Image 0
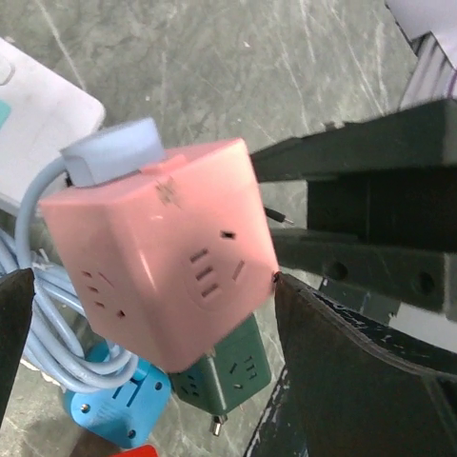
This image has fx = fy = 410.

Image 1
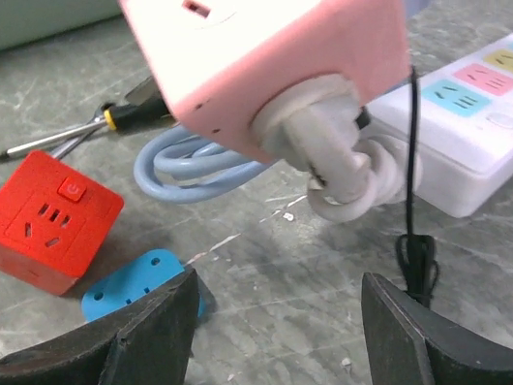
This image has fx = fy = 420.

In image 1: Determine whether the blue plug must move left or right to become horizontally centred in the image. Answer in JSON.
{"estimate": "right"}
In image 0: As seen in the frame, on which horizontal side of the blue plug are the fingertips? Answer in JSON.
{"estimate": "right"}
